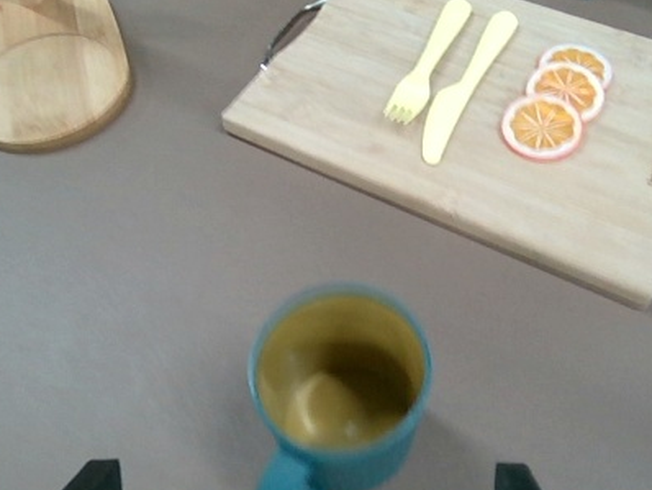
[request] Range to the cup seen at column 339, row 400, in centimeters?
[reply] About 36.9 cm
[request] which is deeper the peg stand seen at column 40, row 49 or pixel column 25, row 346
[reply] The peg stand seen at column 40, row 49
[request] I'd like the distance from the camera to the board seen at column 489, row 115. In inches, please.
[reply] About 18.5 in
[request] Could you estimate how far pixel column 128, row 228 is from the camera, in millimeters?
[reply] About 454 mm
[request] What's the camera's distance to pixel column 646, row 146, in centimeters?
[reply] About 44.7 cm
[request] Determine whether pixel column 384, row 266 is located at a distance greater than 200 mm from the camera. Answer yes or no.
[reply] Yes
